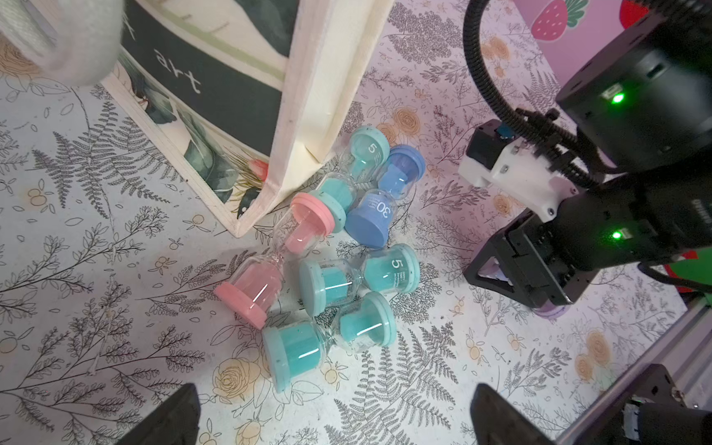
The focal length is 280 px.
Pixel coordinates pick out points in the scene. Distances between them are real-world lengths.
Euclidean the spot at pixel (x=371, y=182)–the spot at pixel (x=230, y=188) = 145 millimeters
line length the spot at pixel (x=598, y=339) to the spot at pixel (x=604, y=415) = 81 millimeters
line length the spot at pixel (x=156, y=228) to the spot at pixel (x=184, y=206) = 27 millimeters
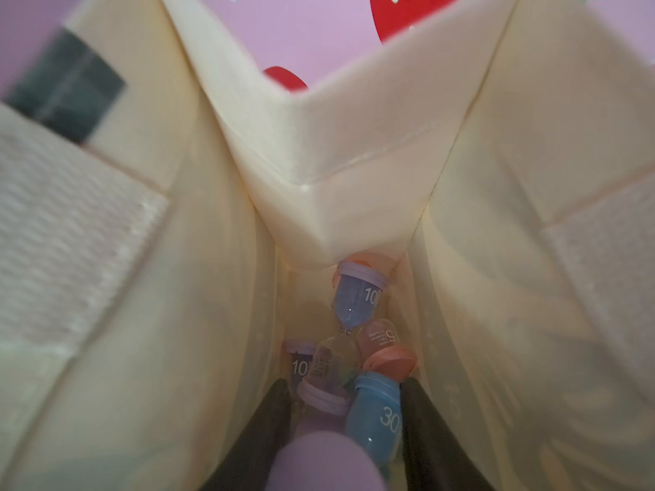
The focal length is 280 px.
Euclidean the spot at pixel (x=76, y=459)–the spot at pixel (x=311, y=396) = 140 millimeters
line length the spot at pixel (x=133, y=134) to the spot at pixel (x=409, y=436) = 106 millimeters
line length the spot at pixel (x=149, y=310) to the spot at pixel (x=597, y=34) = 120 millimeters
